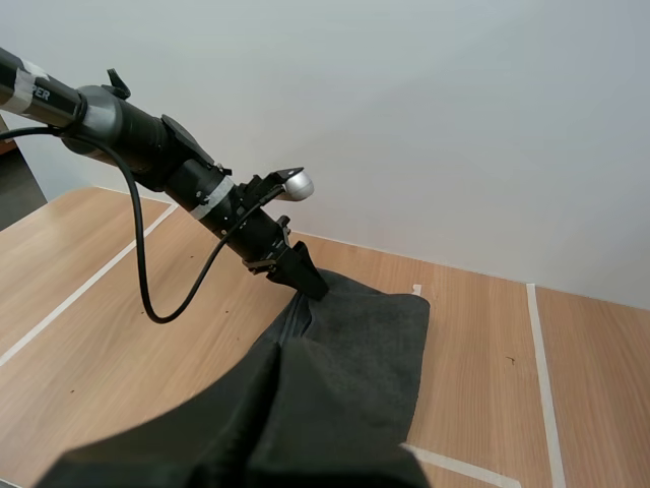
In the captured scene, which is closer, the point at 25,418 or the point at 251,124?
the point at 25,418

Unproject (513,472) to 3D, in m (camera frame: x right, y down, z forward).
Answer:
(0.179, 0.218, 0.378)

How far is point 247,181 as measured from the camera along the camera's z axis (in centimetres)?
63.7

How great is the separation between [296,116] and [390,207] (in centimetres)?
18.8

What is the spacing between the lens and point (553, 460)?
1.278 ft

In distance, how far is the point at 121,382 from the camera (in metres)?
0.437

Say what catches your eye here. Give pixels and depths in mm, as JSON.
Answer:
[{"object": "towel", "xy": [371, 337], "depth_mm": 480}]

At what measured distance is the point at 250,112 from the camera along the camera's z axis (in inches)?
21.97

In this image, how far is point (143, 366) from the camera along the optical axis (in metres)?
0.454

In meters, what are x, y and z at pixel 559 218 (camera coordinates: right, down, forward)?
(0.304, -0.039, 0.517)

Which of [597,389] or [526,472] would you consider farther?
[597,389]

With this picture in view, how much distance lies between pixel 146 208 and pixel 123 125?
16.02 inches

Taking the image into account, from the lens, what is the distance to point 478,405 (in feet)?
1.420

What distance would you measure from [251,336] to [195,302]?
10.0cm

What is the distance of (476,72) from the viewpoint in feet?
1.455

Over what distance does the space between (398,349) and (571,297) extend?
0.293m

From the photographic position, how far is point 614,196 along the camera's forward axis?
480mm

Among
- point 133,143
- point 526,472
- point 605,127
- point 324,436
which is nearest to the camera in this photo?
point 324,436
